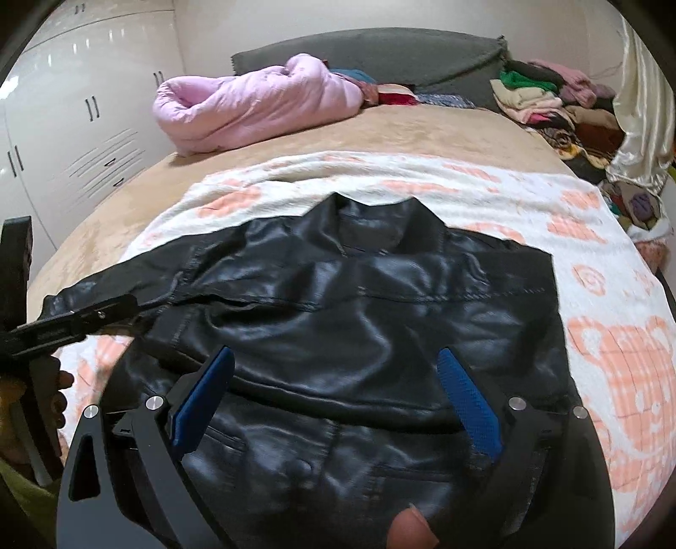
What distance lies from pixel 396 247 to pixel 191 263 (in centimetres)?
25.7

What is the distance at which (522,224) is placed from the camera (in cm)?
32.8

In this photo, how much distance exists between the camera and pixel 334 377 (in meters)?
0.173

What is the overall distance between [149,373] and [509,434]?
0.289m

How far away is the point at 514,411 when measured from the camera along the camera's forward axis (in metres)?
0.060

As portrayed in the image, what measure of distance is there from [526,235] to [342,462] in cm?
37.5

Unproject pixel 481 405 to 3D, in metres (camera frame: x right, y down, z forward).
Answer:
(0.048, 0.042, 0.070)

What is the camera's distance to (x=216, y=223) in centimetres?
42.0

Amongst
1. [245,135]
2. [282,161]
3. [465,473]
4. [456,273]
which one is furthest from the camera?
[245,135]

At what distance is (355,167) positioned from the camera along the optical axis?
0.483m

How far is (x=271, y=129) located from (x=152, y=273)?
772 millimetres

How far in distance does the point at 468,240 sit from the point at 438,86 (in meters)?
1.728

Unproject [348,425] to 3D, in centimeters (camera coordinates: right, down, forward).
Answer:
(0.9, 10.7, 16.9)

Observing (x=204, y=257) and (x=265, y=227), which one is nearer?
(x=204, y=257)

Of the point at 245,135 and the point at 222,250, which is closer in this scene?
the point at 222,250

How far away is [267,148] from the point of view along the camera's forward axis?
767mm

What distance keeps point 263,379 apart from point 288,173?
428mm

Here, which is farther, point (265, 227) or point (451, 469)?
point (265, 227)

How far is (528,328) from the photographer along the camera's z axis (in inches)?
7.16

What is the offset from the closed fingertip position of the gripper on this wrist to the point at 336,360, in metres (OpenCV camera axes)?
(-0.001, 0.023, 0.055)

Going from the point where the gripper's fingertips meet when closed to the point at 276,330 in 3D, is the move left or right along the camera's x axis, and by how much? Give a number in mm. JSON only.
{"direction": "left", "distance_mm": 51}

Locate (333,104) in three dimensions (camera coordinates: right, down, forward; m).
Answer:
(-0.011, -0.725, 0.904)

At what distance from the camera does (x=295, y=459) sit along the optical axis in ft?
0.483

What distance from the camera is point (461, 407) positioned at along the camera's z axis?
3.33 inches

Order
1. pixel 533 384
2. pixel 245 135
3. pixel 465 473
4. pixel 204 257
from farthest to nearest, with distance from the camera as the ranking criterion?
pixel 245 135 → pixel 204 257 → pixel 533 384 → pixel 465 473

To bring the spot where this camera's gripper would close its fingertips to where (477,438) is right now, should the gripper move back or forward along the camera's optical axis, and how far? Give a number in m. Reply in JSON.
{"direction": "back", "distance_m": 0.062}

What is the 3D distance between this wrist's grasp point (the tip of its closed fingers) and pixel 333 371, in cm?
5.6
